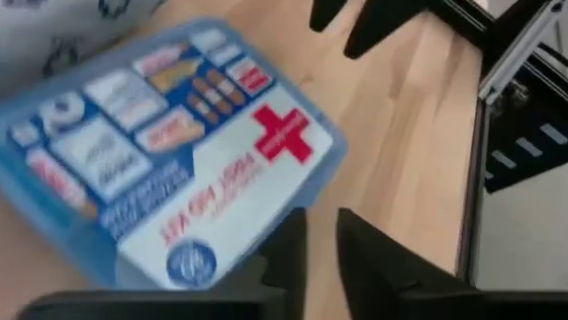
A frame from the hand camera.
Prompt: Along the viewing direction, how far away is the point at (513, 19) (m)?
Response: The depth is 0.435 m.

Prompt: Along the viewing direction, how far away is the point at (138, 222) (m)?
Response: The depth is 0.160 m.

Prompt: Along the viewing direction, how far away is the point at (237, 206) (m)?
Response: The depth is 0.181 m.

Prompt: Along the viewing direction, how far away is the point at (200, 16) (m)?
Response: The depth is 0.302 m.

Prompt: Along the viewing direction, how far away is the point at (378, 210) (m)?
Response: The depth is 0.295 m.

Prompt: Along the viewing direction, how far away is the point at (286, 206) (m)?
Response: The depth is 0.195 m.

